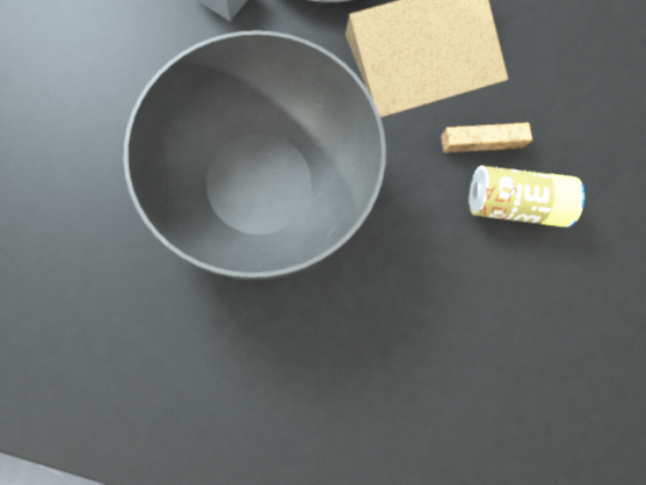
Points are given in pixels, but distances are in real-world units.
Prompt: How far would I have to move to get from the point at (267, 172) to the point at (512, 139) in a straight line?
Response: 6.7 inches

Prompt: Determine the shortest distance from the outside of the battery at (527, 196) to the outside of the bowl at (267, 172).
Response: 3.0 inches

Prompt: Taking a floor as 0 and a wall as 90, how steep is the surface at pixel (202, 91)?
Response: 65 deg

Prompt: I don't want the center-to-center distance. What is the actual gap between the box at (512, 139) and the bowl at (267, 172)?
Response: 2.7 inches

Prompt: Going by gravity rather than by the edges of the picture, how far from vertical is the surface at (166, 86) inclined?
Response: 4 deg

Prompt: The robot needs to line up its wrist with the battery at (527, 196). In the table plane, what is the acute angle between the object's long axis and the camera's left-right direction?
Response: 6 deg

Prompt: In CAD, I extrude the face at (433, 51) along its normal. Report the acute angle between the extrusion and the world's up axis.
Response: 19 deg

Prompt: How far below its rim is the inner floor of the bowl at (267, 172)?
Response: 2.7 inches

